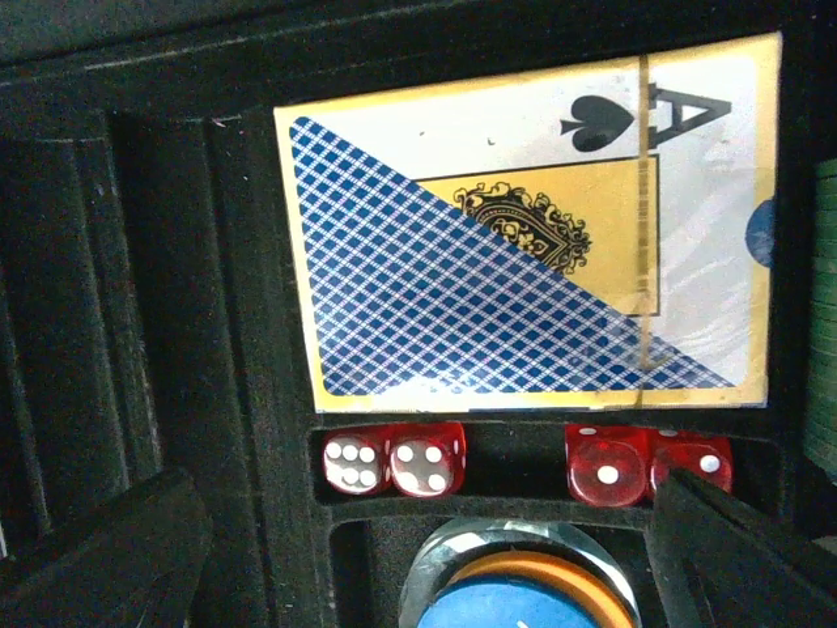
The blue-patterned card box at 523,223 is the target; the vertical direction the orange disc at 523,572 needs to travel in the image is up.
With respect to the orange disc at 523,572, the fingertips show up on the left side of the frame.
To line up with the blue-patterned card box at 523,223, the gripper should sidestep right.
